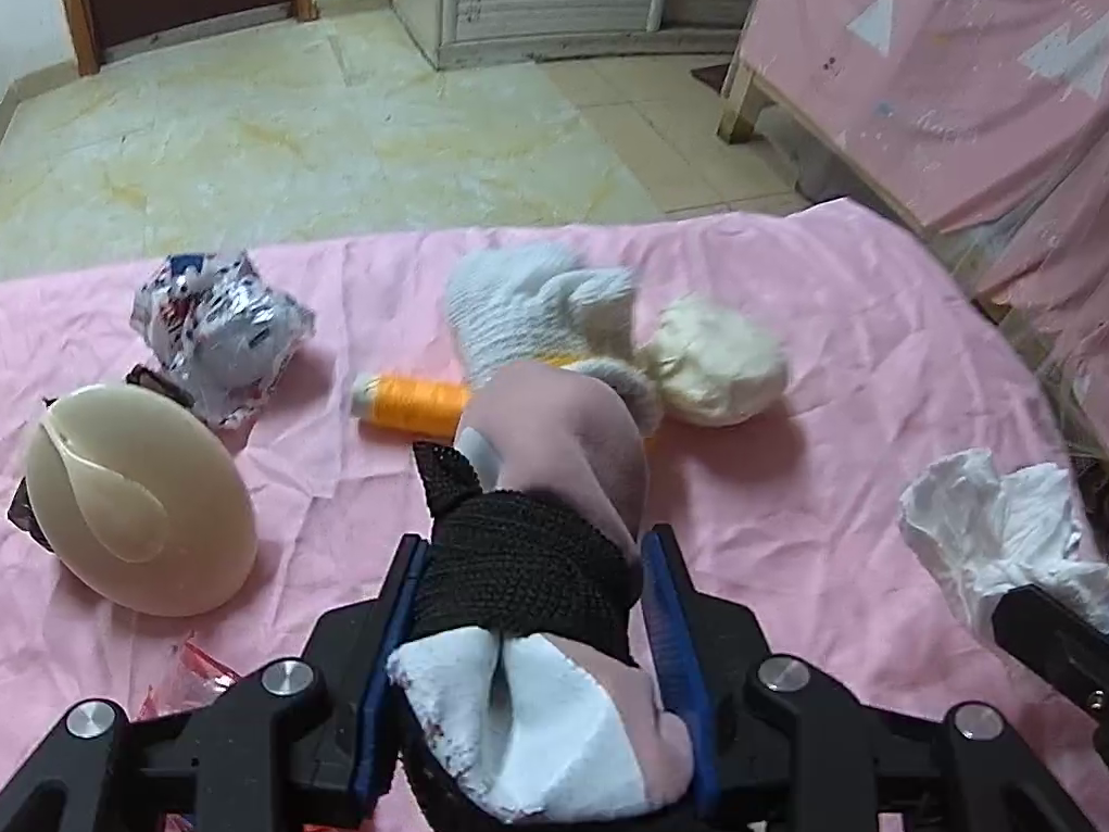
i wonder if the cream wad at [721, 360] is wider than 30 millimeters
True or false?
True
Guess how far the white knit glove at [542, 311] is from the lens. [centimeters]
19.5 centimeters
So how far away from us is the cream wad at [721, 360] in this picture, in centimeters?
21.4 centimeters
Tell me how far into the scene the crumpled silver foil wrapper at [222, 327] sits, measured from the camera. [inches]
8.5 inches
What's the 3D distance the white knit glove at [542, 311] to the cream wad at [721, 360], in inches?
2.5 inches
